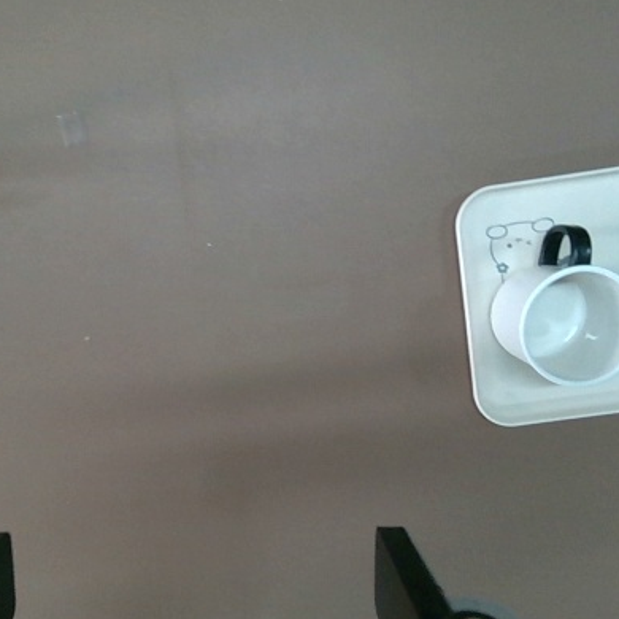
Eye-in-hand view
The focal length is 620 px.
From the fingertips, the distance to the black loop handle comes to 17.4 in.
